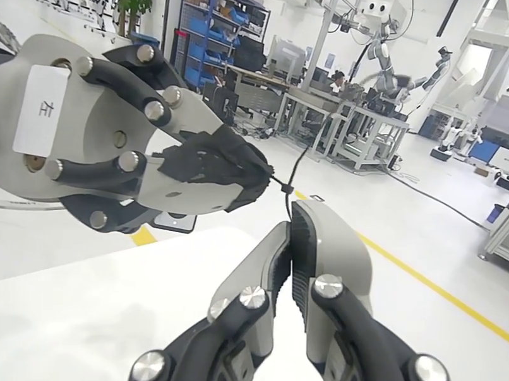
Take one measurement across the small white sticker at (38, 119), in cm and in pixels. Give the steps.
Actual size ≈ 3.9 cm
Edge pixels: (30, 154), (51, 66)
Size in the image = sqrt((51 - 30)^2 + (154 - 66)^2) = 90 px
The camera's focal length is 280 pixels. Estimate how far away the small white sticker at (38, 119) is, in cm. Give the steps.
Depth = focal length * actual size / size in the image = 280 * 3.9 / 90 = 12.1 cm
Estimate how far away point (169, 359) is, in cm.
6.8
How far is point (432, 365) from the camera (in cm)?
6.8
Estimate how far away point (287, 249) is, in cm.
11.2
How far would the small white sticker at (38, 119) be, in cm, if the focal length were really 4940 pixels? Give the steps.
Depth = focal length * actual size / size in the image = 4940 * 3.9 / 90 = 214.1 cm
